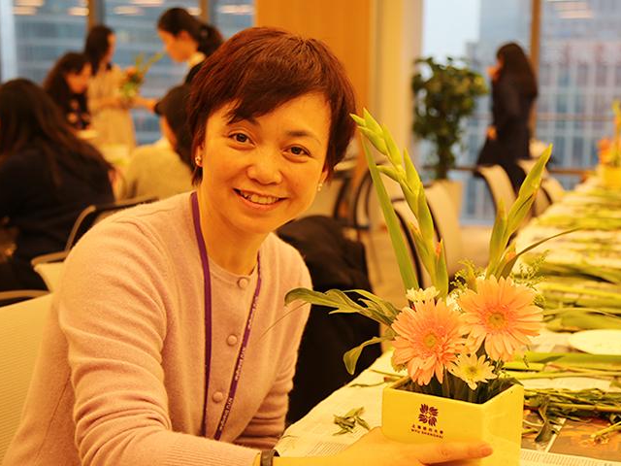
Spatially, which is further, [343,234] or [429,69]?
[429,69]

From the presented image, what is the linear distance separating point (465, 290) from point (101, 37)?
21.3 feet

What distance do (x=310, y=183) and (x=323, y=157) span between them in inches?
1.9

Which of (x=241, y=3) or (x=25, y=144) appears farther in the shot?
(x=241, y=3)

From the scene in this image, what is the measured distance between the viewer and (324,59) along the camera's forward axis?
1.34m

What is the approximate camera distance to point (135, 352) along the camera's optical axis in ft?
3.96

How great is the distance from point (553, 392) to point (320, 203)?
12.8 ft

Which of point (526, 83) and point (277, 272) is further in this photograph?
point (526, 83)

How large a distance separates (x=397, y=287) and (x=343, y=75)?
469 cm

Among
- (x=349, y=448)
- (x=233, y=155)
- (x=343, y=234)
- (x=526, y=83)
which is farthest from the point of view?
(x=526, y=83)

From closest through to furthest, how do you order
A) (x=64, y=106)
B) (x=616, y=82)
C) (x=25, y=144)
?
(x=25, y=144), (x=64, y=106), (x=616, y=82)

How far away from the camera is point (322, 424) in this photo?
1316 millimetres

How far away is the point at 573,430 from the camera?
49.7 inches

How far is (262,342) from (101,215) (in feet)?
4.74

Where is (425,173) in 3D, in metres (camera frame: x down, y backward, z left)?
(-0.64, -9.03, -1.23)

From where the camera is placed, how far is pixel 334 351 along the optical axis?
2238 millimetres

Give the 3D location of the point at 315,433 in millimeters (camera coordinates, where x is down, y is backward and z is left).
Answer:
(302, -1279, -8)

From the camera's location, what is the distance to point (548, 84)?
8993 mm

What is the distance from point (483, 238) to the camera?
27.5 ft

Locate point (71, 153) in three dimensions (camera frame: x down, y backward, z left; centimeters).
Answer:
(-32, -347, 97)

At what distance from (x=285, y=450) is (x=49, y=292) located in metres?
0.73

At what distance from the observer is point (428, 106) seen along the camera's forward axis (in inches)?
328

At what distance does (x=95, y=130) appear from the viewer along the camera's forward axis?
22.5 feet
